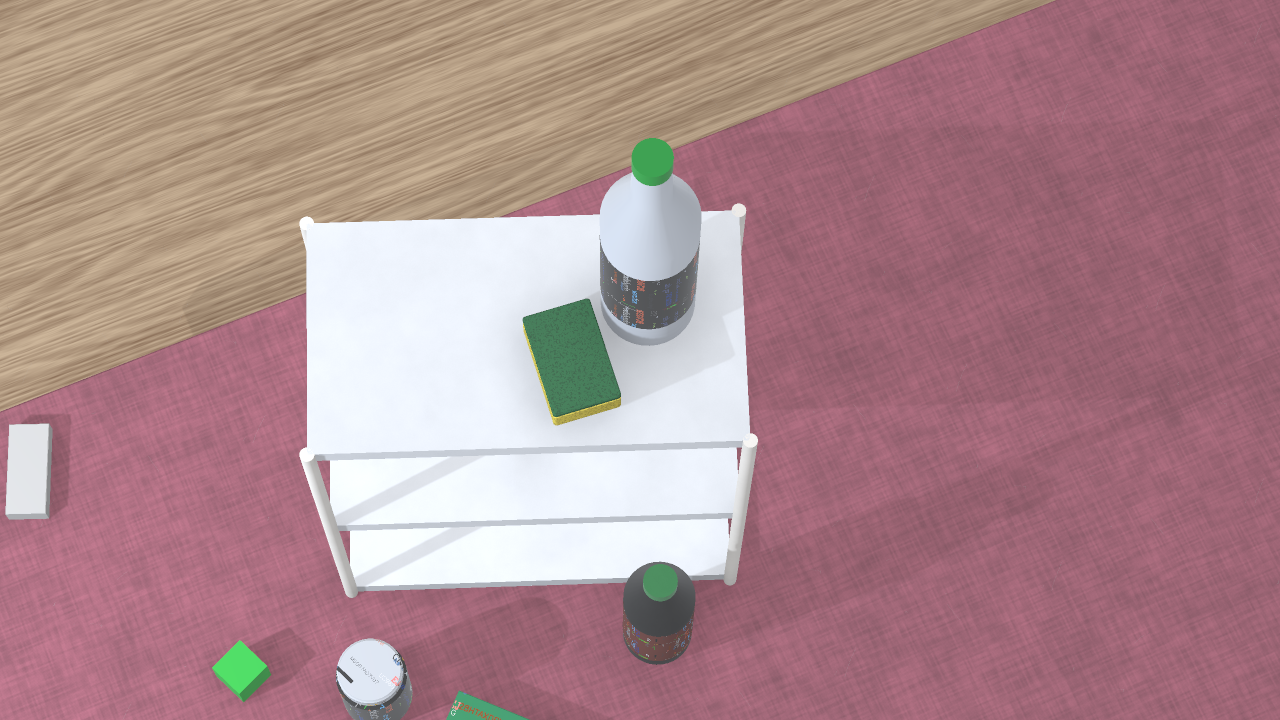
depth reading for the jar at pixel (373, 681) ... 2.67 m
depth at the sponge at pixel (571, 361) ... 2.39 m
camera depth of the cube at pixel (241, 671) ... 2.74 m
